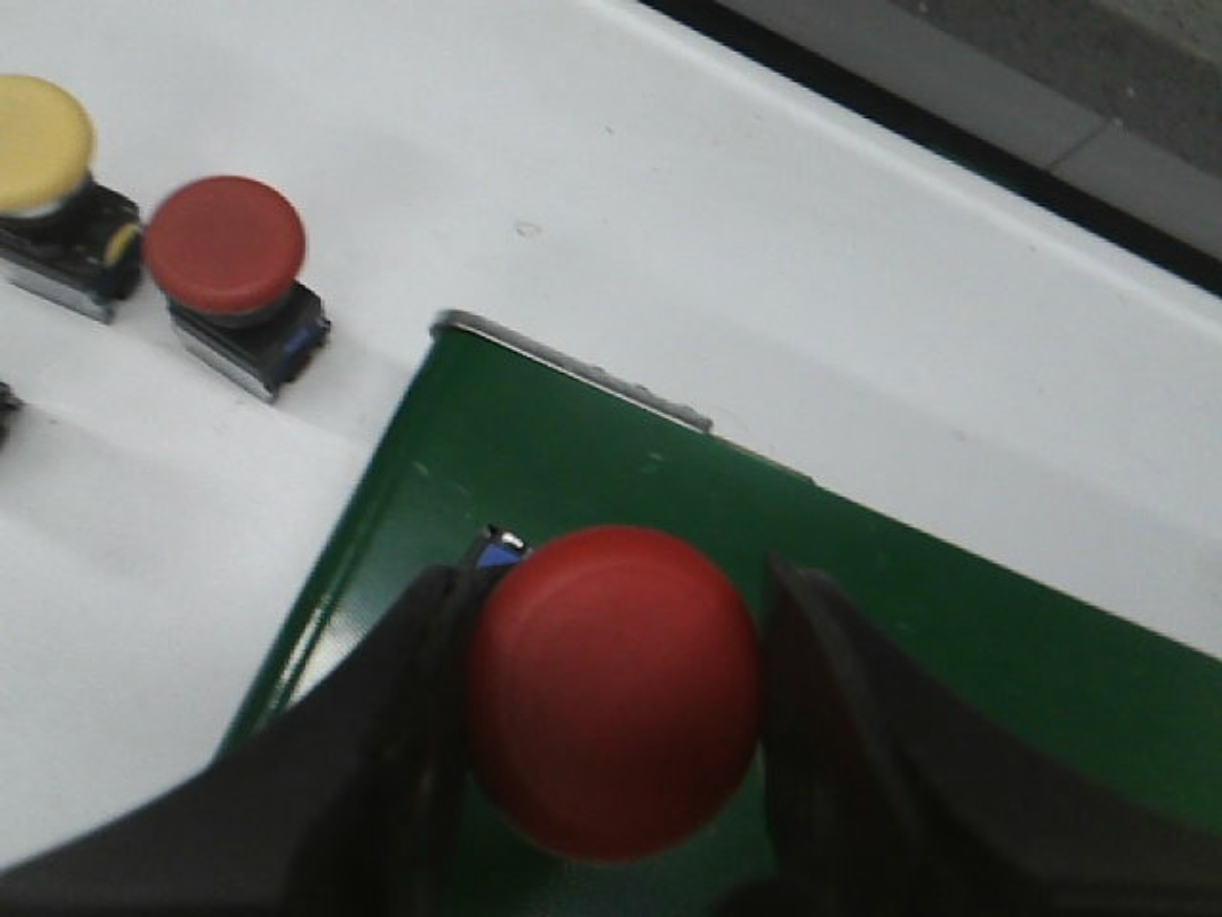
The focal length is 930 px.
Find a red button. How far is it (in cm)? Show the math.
Pixel: (611, 698)
Endpoints: (612, 526), (612, 860)
Size in pixels = 860 - 526 = 334 px
True size ≈ 3.9 cm
Depth = focal length × true size / size in pixels = 930 × 3.9 / 334 = 10.9 cm
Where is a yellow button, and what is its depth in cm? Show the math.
Pixel: (39, 144)
Endpoints: (47, 83), (47, 211)
Size in pixels = 211 - 83 = 128 px
True size ≈ 3.2 cm
Depth = focal length × true size / size in pixels = 930 × 3.2 / 128 = 23.2 cm
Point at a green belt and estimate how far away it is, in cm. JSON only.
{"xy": [955, 652], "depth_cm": 25.1}
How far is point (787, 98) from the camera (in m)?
0.383
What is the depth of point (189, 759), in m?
0.264
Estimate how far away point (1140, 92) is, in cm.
32.7
